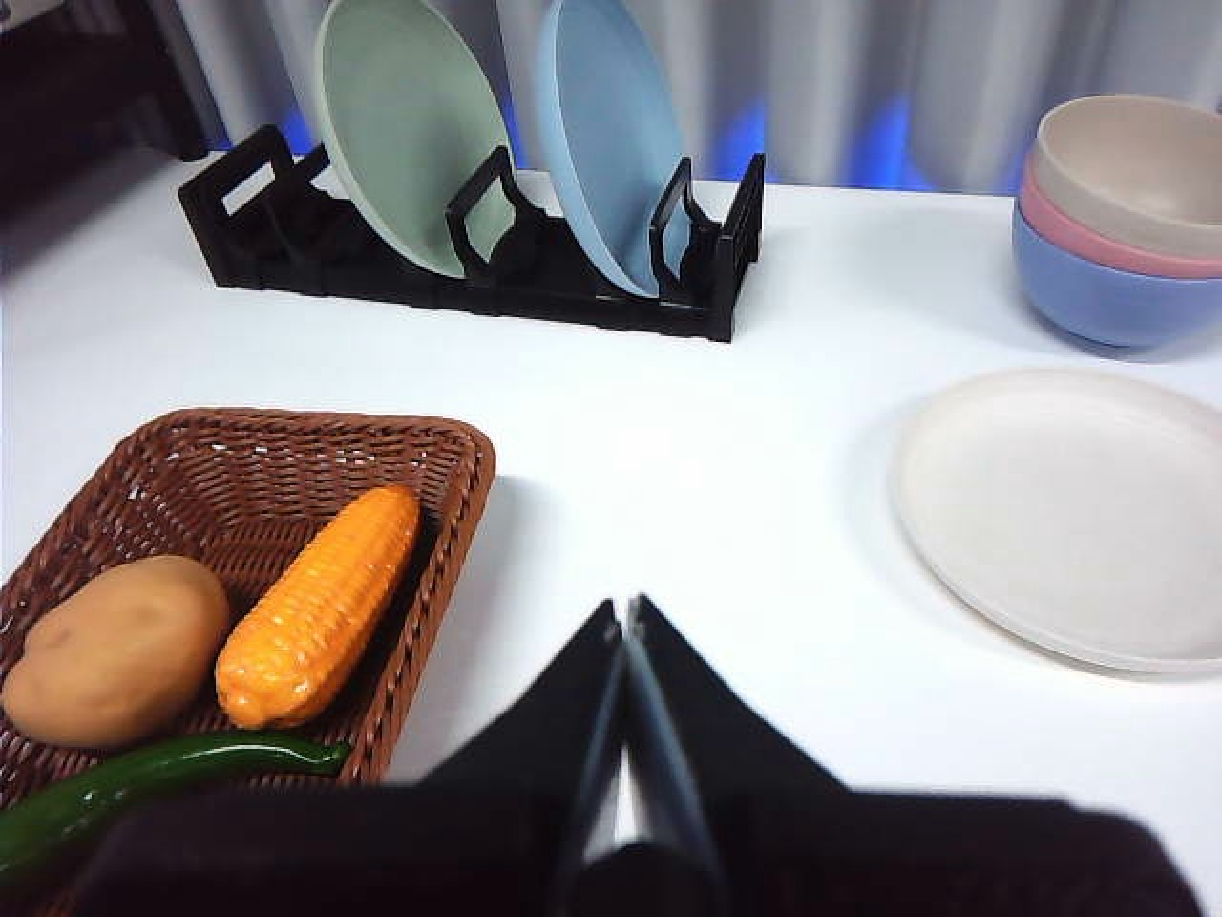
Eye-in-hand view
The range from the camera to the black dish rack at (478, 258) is 612 millimetres.
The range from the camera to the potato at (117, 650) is 335 millimetres.
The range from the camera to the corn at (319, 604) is 357 millimetres.
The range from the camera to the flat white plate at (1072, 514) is 446 millimetres.
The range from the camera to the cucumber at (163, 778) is 329 millimetres.
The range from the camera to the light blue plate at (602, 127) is 585 millimetres.
